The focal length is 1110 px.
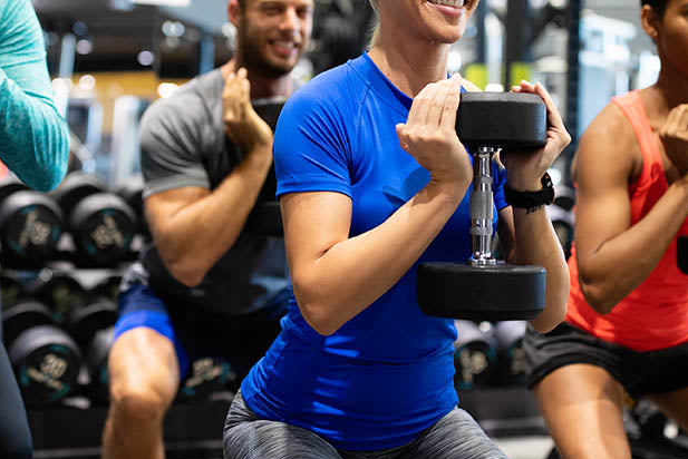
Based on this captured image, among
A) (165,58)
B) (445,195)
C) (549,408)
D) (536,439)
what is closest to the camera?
(445,195)

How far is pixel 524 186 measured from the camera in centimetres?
154

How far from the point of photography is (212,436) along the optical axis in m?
4.18

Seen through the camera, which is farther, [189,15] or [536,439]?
[189,15]

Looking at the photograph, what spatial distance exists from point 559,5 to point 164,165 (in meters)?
4.60

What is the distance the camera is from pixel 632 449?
3.26 m

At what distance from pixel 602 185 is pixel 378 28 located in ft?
2.37

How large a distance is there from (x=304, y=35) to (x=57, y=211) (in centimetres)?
155

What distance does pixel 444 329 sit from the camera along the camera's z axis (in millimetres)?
1610

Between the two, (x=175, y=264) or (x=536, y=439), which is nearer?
(x=175, y=264)

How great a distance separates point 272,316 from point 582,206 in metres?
0.88

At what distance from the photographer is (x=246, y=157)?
2.47 metres

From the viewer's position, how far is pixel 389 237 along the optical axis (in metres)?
1.39

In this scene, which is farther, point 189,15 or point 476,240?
point 189,15

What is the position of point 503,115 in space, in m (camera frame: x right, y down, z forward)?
(0.20, -0.14, 1.37)

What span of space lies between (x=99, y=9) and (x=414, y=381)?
380 inches

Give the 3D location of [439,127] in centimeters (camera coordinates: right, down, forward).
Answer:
(12, -13, 137)

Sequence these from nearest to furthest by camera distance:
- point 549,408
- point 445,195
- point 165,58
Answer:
point 445,195, point 549,408, point 165,58

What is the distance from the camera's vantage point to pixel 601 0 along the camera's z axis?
10.3 m

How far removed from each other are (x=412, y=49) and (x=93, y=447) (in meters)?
2.74

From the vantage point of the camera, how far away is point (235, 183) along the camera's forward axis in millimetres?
2473

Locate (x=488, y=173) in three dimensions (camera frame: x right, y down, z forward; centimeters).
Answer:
(19, -7, 145)

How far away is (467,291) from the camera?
4.52 ft
